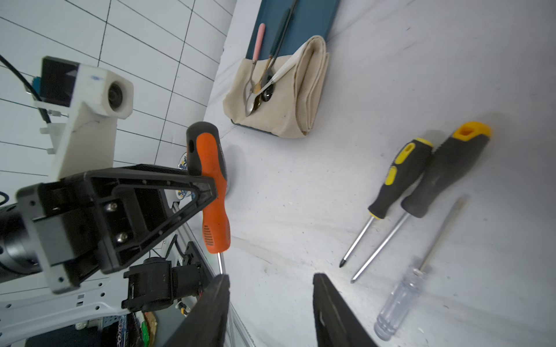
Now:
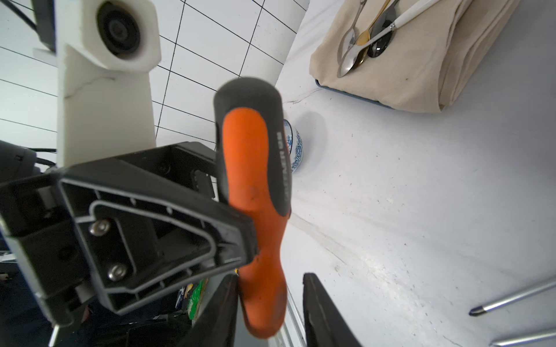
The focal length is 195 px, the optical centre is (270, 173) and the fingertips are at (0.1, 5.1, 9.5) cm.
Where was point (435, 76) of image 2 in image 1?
[294, 114]
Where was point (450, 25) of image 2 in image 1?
[293, 84]
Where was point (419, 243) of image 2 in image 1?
[310, 228]
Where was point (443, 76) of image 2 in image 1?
[298, 114]
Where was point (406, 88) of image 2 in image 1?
[284, 122]
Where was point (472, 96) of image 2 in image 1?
[318, 124]
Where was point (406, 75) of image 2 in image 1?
[284, 113]
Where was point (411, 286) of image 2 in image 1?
[311, 262]
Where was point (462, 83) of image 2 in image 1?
[311, 117]
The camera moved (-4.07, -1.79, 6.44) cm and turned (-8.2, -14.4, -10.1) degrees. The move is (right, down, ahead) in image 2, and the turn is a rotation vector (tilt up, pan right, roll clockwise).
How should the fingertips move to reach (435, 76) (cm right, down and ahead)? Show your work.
In image 1: (294, 114)
Lens distortion: small
With the camera's turn undone = (294, 114) rotated by (8.2, 14.4, 10.1) degrees = (364, 87)
Disparity in x = 364 - 435 = -71 px
Pixels from centre = 364 - 270 = 94 px
Depth = (focal length * move right - pixels from centre * move ahead) / disparity = (195 * (-4.07) - 94 * 6.44) / (-71) = (-793.65 - 605.36) / (-71) = -1399.01 / (-71) = 19.7 cm
Right of the camera ~ 16.7 cm
Down from the camera ~ -9.2 cm
From the fingertips = (right, down, depth) - fingertips = (16.7, -9.2, 19.7) - (0.1, 5.1, 9.5) = (16.6, -14.3, 10.2) cm
Between the fingers? no
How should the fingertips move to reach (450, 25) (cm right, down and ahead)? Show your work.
In image 1: (293, 84)
Lens distortion: small
With the camera's turn undone = (293, 84) rotated by (8.2, 14.4, 10.1) degrees = (371, 50)
Disparity in x = 371 - 450 = -79 px
Pixels from centre = 371 - 270 = 101 px
Depth = (focal length * move right - pixels from centre * move ahead) / disparity = (195 * (-4.07) - 101 * 6.44) / (-79) = (-793.65 - 650.44) / (-79) = -1444.09 / (-79) = 18.3 cm
Right of the camera ~ 17.0 cm
Down from the camera ~ -13.0 cm
From the fingertips = (right, down, depth) - fingertips = (17.0, -13.0, 18.3) - (0.1, 5.1, 9.5) = (16.9, -18.1, 8.8) cm
Between the fingers? no
